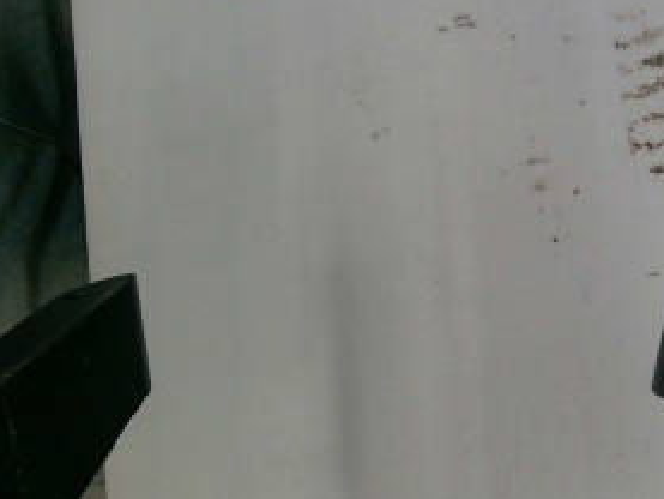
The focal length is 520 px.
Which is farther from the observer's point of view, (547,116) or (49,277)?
(49,277)

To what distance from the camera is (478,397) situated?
20.2 centimetres

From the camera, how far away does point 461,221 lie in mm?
209

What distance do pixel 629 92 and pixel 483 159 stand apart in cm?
6.7

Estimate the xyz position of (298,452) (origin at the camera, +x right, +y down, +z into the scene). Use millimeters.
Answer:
(-13, 80, 204)

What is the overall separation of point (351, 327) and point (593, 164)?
0.389ft

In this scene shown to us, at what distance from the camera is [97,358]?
0.254 feet

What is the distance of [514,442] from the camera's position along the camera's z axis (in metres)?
0.20

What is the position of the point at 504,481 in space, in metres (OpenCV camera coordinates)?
(0.068, 0.091, 0.199)

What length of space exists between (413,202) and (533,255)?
0.173ft

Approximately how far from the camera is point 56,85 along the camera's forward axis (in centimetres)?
37.0

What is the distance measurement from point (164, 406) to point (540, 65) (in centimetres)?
20.6

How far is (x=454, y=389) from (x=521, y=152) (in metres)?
0.10

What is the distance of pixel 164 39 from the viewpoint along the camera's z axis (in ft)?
0.73

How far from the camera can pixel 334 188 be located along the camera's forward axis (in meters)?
0.21

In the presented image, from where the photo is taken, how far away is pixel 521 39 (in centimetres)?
21.4

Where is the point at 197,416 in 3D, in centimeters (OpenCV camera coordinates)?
(-5.3, 6.6, 20.7)

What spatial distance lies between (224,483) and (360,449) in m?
0.06

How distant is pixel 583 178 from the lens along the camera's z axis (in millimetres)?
208

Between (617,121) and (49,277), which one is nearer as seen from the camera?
(617,121)

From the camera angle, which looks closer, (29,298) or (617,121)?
(617,121)
